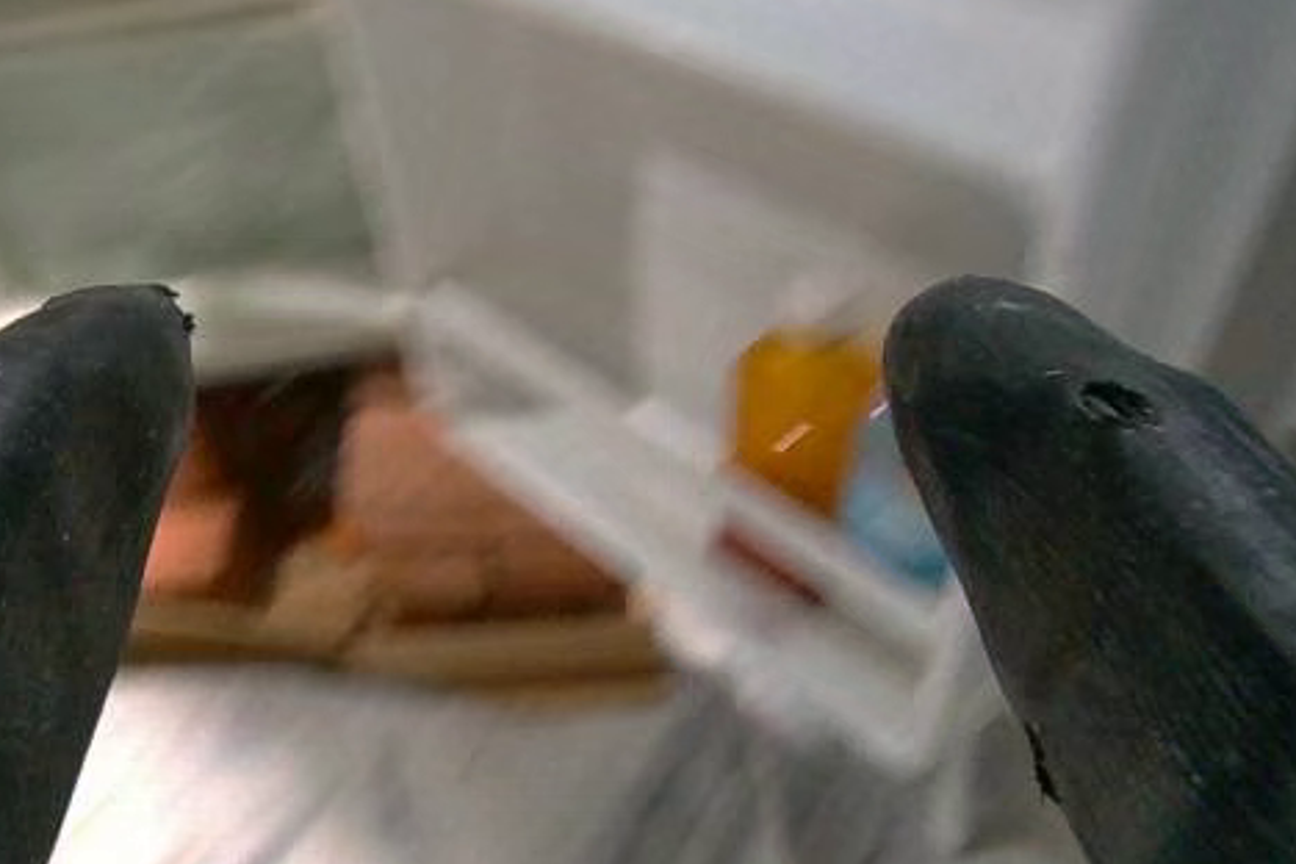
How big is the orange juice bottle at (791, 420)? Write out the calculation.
Real span ≈ 8.0 cm
Opposite edges: (772, 484), (824, 318)
Apparent span = √((824 − 772)² + (484 − 318)²) = 174 px
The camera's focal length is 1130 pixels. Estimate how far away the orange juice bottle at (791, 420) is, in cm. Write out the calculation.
Distance from the camera = focal length × real span ÷ apparent span = 1130 × 8.0 ÷ 174 = 52.0 cm
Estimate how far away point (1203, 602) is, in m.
0.061
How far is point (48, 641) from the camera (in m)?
0.070
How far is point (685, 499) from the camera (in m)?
0.571
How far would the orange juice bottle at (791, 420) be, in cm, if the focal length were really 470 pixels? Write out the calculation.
Distance from the camera = focal length × real span ÷ apparent span = 470 × 8.0 ÷ 174 = 21.6 cm
